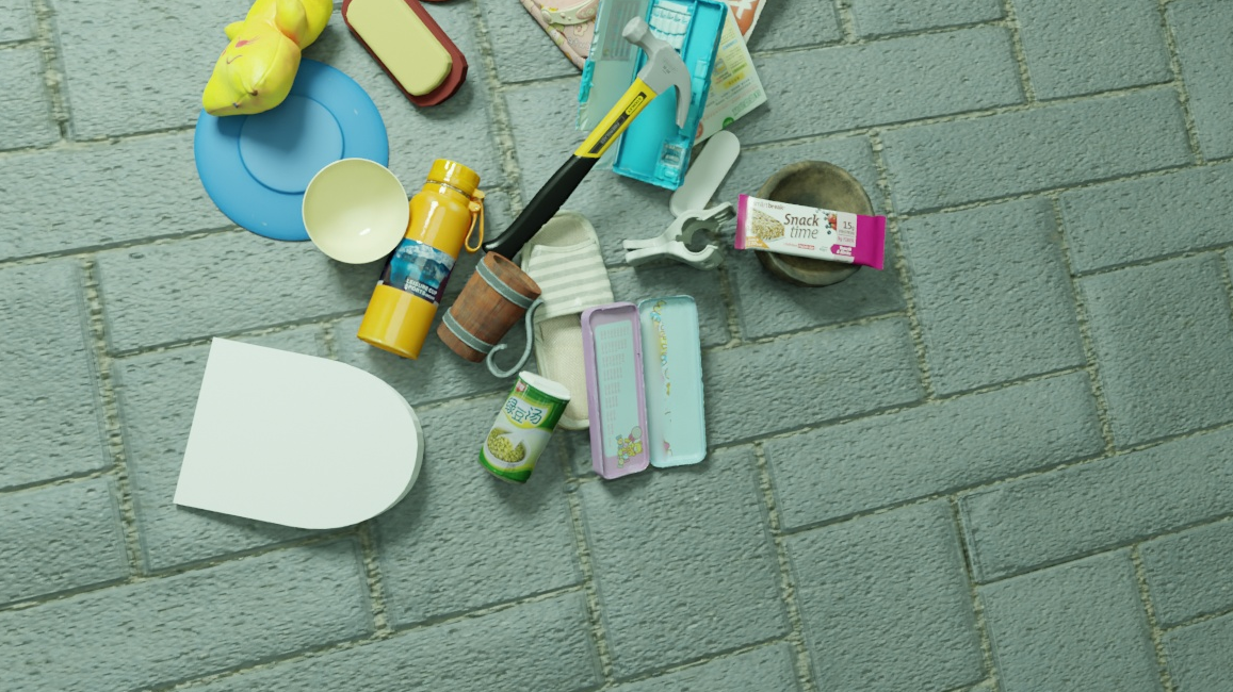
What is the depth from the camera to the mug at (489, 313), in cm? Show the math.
Opposite edges: (518, 266), (454, 353)
Actual size across the line of sight ≈ 12.6 cm
Apparent size = √((518 - 454)² + (353 - 266)²) = 108 px
Focal length ≈ 980 px
Distance = focal length × actual size / apparent size = 980 × 12.6 / 108 = 114.3 cm
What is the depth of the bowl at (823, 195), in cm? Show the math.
Opposite edges: (814, 160), (814, 286)
Actual size across the line of sight ≈ 16.2 cm
Apparent size = 286 - 160 = 126 px
Distance = focal length × actual size / apparent size = 980 × 16.2 / 126 = 126.0 cm
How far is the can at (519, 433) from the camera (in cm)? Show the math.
Opposite edges: (547, 378), (498, 477)
Actual size across the line of sight ≈ 12.9 cm
Apparent size = √((547 - 498)² + (477 - 378)²) = 110 px
Distance = focal length × actual size / apparent size = 980 × 12.9 / 110 = 114.9 cm
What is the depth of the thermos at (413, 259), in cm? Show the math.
Opposite edges: (467, 167), (391, 353)
Actual size across the line of sight ≈ 23.9 cm
Apparent size = √((467 - 391)² + (353 - 167)²) = 201 px
Distance = focal length × actual size / apparent size = 980 × 23.9 / 201 = 116.5 cm
